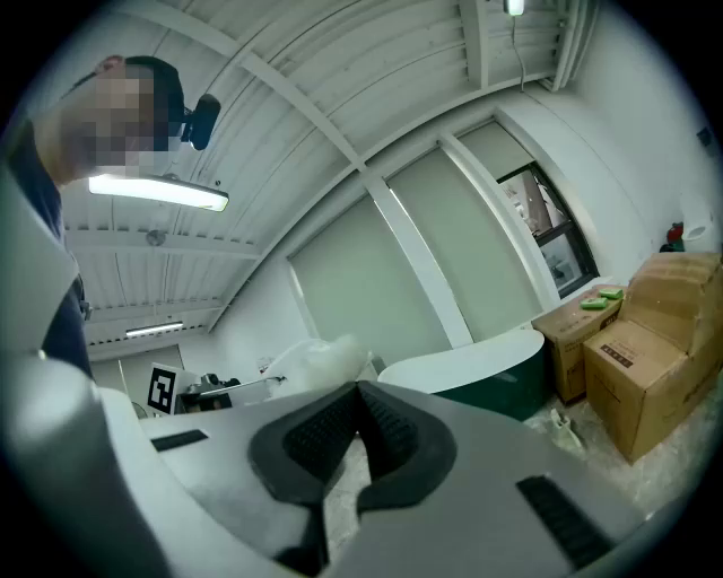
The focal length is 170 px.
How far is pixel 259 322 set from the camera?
8.524 feet

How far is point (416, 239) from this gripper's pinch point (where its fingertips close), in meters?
1.645

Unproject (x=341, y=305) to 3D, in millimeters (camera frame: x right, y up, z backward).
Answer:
(-257, -133, -2060)

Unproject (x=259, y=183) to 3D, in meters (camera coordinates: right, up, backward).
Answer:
(-1.061, 1.141, -1.414)

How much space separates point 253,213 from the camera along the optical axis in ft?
5.643

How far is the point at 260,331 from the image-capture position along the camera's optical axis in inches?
102.04

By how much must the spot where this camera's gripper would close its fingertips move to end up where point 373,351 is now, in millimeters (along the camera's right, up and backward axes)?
(127, -604, -1800)

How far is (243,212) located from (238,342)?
8.638 ft

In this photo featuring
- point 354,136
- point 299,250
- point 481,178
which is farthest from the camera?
point 299,250

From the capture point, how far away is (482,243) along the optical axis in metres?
1.400

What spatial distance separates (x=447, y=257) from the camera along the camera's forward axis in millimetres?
1554

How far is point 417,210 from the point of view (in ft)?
5.399

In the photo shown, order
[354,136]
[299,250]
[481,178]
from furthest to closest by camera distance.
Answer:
[299,250], [354,136], [481,178]

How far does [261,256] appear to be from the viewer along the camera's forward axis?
87.92 inches

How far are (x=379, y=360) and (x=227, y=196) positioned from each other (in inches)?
85.98

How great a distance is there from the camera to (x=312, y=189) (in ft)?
5.750

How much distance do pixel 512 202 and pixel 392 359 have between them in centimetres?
202.9

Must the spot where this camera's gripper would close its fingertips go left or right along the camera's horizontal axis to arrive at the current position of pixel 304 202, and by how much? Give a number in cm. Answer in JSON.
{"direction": "left", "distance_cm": 68.0}

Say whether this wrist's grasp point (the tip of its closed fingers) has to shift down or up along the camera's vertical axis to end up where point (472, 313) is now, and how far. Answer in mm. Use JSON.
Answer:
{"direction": "down", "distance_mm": 127}

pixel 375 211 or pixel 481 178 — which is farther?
pixel 375 211

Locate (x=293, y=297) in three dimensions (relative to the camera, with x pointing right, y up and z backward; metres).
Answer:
(-0.935, -0.040, -2.199)

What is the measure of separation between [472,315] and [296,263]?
7.541ft

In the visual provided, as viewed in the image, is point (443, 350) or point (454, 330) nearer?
point (454, 330)

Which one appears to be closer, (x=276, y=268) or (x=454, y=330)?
(x=454, y=330)

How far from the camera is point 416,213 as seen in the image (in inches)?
65.08

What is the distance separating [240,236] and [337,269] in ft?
4.557

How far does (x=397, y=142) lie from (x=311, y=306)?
2.250 metres
